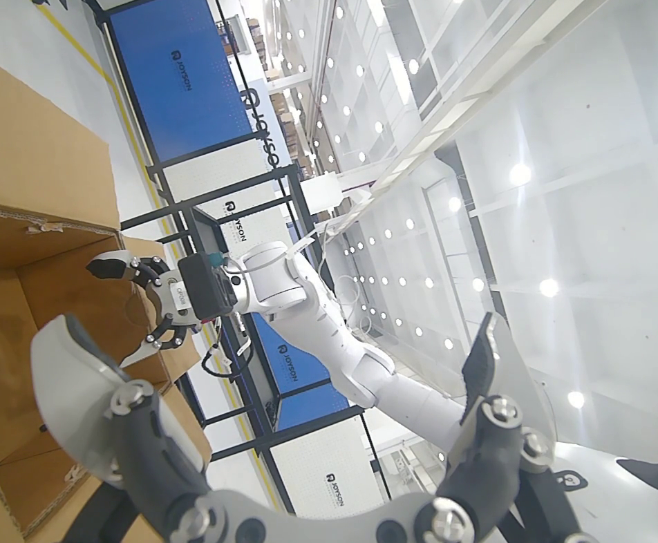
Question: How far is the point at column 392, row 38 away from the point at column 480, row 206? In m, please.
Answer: 2.63

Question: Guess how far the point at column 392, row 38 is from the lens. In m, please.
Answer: 4.64

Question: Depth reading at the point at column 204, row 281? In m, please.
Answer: 0.34

